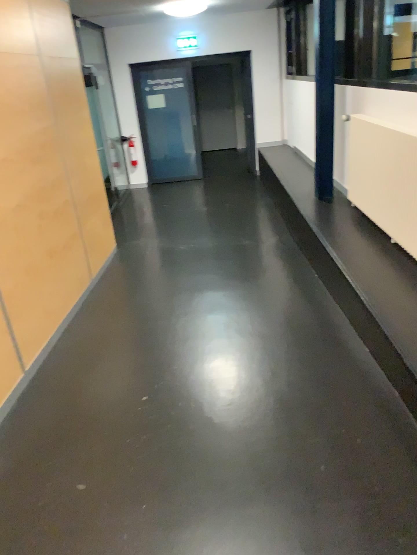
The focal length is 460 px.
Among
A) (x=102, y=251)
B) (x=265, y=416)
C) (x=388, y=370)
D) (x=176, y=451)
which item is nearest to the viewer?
(x=176, y=451)

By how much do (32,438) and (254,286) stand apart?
216cm

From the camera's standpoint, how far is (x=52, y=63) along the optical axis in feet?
12.3

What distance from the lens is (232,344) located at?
116 inches

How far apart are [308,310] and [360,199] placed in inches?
45.8

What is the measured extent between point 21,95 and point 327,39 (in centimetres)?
281

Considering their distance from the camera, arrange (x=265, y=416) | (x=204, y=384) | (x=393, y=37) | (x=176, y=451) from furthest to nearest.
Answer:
(x=393, y=37)
(x=204, y=384)
(x=265, y=416)
(x=176, y=451)

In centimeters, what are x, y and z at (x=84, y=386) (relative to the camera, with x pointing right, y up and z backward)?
(-71, -66, -265)

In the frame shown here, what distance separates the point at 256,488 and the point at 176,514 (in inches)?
12.9

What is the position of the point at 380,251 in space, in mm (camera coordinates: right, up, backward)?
(1226, 142, -3266)

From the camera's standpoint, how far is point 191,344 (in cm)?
302

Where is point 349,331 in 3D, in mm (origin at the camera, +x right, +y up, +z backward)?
(909, -386, -2939)

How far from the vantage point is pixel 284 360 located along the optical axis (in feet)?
8.90

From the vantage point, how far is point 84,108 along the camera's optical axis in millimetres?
4555

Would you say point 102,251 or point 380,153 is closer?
point 380,153

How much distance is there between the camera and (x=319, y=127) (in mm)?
4379

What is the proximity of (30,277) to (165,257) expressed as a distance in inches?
81.1

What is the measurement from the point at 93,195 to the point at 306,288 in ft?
7.68

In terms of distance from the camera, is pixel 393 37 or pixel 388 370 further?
pixel 393 37

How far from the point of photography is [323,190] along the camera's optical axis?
4605mm

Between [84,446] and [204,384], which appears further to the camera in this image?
[204,384]

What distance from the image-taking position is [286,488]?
1.80m

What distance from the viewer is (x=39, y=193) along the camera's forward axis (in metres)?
3.18
